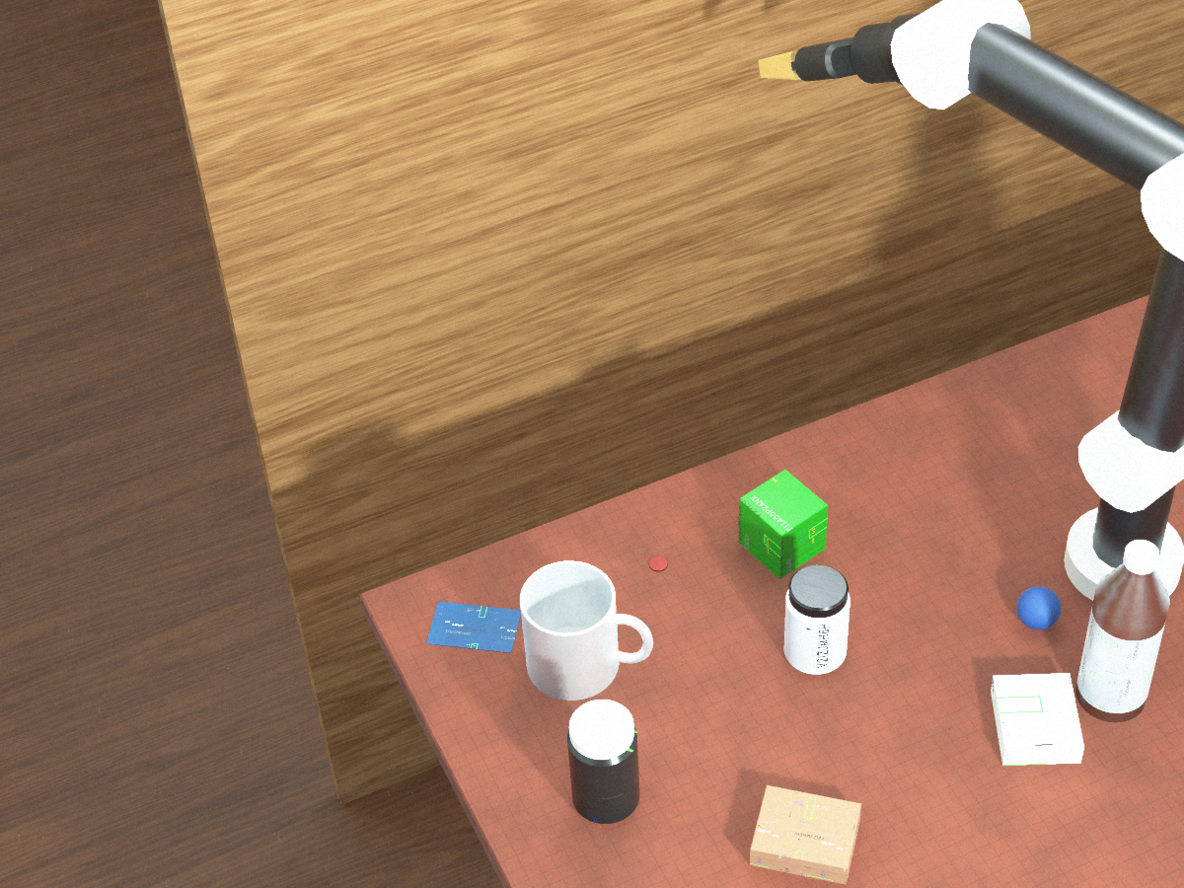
Find the distance between the ball located at 1038,608 and the camera. About 7.0 ft
Which one is closer up, pixel 95,223 or pixel 1117,627? Pixel 1117,627
Checking: how far is the jar located at 816,620 from the box located at 1036,719? About 0.7 ft
What's the range from the camera to pixel 582,759? About 6.5 ft
